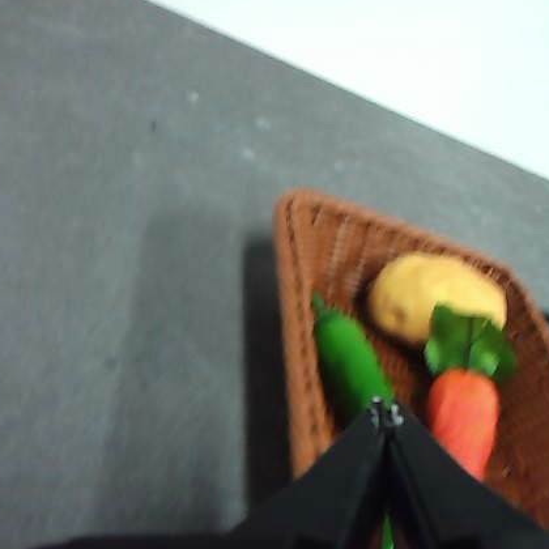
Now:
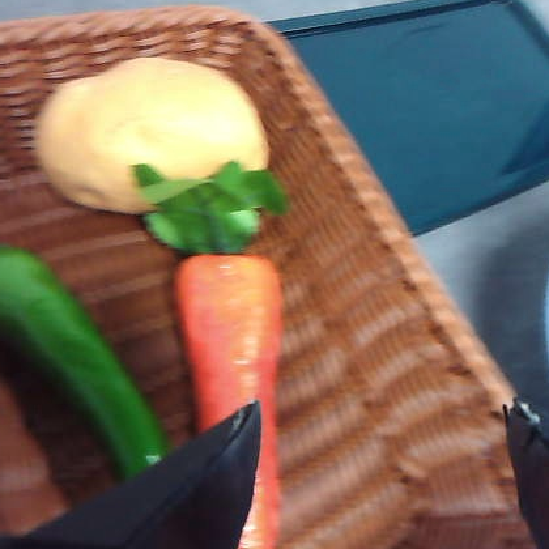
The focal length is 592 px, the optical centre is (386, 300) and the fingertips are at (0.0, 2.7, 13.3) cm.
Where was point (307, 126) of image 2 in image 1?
[533, 335]
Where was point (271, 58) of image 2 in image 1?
[517, 294]
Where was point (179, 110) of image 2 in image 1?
[472, 285]
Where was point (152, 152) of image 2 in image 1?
[452, 298]
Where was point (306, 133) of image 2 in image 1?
[529, 341]
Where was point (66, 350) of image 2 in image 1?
[368, 386]
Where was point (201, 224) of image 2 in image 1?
[461, 355]
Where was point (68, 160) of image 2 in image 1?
[398, 289]
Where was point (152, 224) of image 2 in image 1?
[426, 349]
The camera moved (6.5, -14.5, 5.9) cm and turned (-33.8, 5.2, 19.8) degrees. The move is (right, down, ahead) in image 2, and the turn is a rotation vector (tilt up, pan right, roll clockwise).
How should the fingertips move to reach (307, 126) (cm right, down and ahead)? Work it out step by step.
Match in image 1: (533, 335)
Lens distortion: small
With the camera's turn undone = (533, 335) rotated by (33.8, -5.2, -19.8) degrees = (433, -92)
Disparity in y = -92 − 126 = -218 px
Pixels from centre = -92 − 300 = -392 px
Depth = (focal length × move down − pixels from centre × move ahead) ÷ disparity = (592 × (-14.5) − (-392) × 5.9) ÷ (-218) = (-8584 − (-2312.8)) ÷ (-218) = -6271.2 ÷ (-218) = 28.8 cm
Right of the camera = (x − centre x) × depth ÷ focal length = (307 − 386) × 28.8 ÷ 592 = -3.8 cm
Down from the camera = (y − centre y) × depth ÷ focal length = (126 − 300) × 28.8 ÷ 592 = -8.5 cm
Offset = (right, down, depth) − fingertips = (-3.8, -8.5, 28.8) − (0.0, 2.7, 13.3) = (-3.8, -11.2, 15.5) cm
Would closing now pinch that exact spot? no
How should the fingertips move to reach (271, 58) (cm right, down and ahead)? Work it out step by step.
Match in image 1: (517, 294)
Lens distortion: small
With the camera's turn undone = (517, 294) rotated by (33.8, -5.2, -19.8) degrees = (403, -143)
Disparity in y = -143 − 58 = -201 px
Pixels from centre = -143 − 300 = -443 px
Depth = (focal length × move down − pixels from centre × move ahead) ÷ disparity = (592 × (-14.5) − (-443) × 5.9) ÷ (-201) = (-8584 − (-2613.7)) ÷ (-201) = -5970.3 ÷ (-201) = 29.7 cm
Right of the camera = (x − centre x) × depth ÷ focal length = (271 − 386) × 29.7 ÷ 592 = -5.8 cm
Down from the camera = (y − centre y) × depth ÷ focal length = (58 − 300) × 29.7 ÷ 592 = -12.1 cm
Offset = (right, down, depth) − fingertips = (-5.8, -12.1, 29.7) − (0.0, 2.7, 13.3) = (-5.8, -14.8, 16.4) cm
Would closing now pinch that exact spot? no
